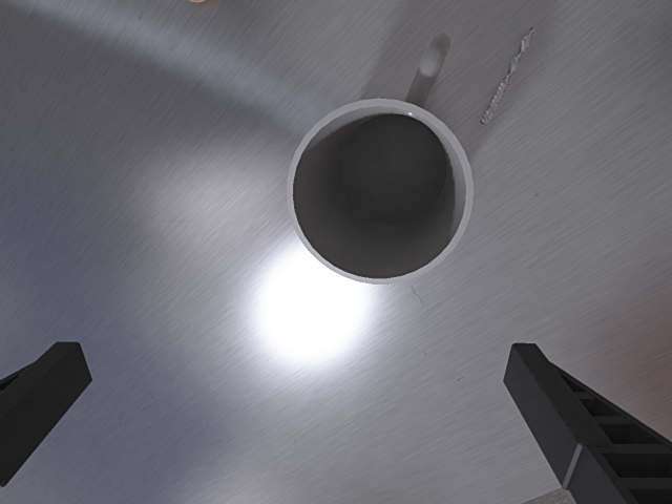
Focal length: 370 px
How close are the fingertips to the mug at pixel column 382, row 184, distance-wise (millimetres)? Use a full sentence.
The Euclidean distance from the gripper fingertips to the mug at pixel column 382, row 184 is 199 mm.
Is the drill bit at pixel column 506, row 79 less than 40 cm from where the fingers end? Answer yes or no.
Yes.
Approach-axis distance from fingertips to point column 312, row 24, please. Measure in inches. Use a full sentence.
Depth-wise, along the approach, point column 312, row 24 lies in front of the fingers by 8.6 in.
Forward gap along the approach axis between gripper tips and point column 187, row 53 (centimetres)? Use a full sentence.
The gripper's remaining advance to be level with point column 187, row 53 is 23.6 cm.
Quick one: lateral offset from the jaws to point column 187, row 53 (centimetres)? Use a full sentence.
Lining my fingers up with point column 187, row 53 takes a sideways move of 10.0 cm left.
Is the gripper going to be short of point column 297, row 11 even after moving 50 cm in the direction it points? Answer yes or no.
No.
